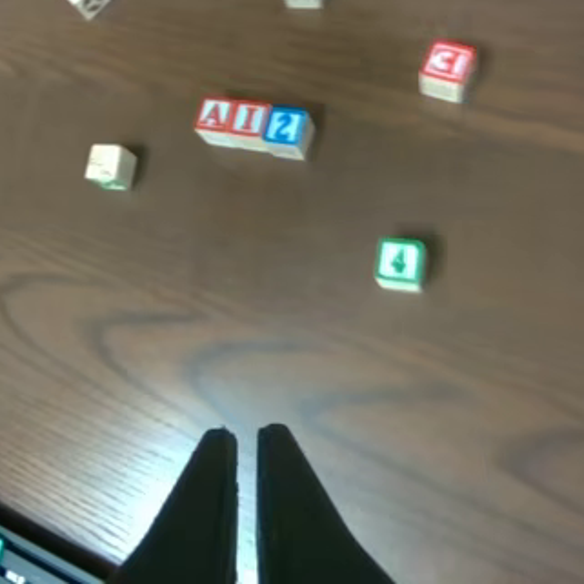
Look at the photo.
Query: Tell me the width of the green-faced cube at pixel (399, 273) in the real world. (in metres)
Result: 0.031 metres.
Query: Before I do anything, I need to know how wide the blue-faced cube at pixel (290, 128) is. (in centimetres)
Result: 3.9 centimetres.
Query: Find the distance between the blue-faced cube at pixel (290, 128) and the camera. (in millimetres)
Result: 452 millimetres.
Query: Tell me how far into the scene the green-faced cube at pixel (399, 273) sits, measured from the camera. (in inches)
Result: 15.8 inches.
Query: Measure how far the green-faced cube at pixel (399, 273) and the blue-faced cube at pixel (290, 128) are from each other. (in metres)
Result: 0.140 metres.
